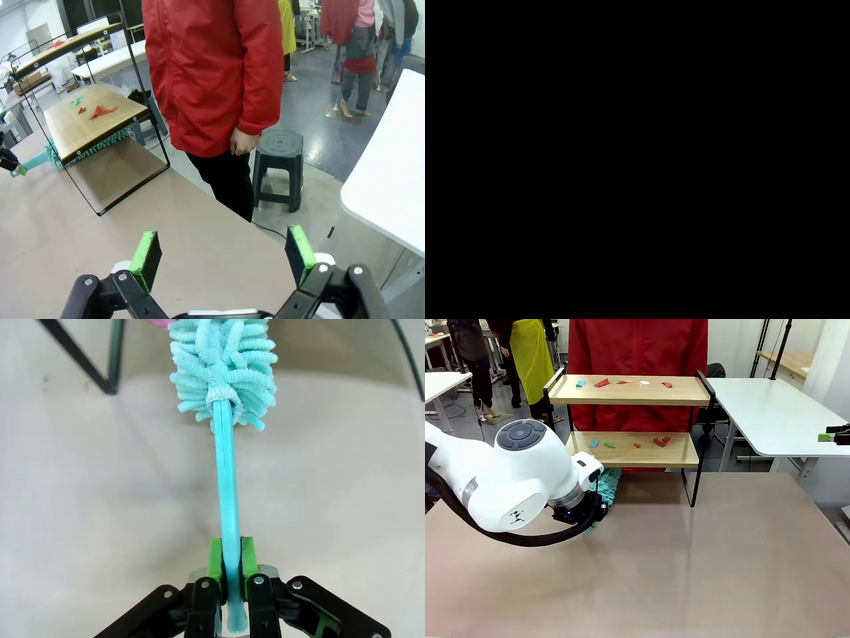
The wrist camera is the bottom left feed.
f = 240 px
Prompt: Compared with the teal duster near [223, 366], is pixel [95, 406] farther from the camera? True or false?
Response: True.

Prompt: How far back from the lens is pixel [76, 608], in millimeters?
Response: 196 mm.

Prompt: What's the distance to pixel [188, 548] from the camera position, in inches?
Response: 8.2 in.

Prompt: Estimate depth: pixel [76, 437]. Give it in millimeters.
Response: 202 mm.

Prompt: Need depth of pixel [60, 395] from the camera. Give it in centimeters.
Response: 20.1 cm.

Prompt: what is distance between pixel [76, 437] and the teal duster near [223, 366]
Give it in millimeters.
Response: 159 mm.

